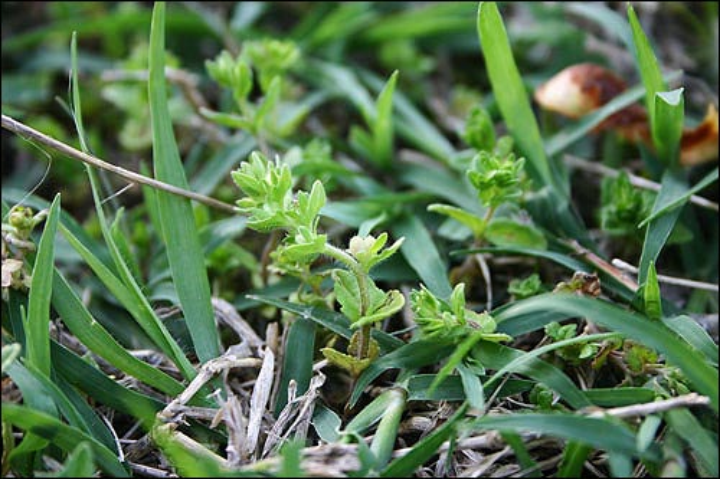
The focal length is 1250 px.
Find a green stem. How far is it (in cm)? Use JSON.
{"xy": [360, 286], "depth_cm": 27.0}
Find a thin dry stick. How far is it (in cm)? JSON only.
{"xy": [653, 406], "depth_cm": 25.4}
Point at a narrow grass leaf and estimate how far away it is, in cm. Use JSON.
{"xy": [570, 430], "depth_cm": 24.8}
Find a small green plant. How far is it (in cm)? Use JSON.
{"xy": [310, 245], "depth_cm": 26.4}
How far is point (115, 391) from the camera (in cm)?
27.4
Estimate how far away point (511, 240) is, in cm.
31.4
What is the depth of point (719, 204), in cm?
32.7
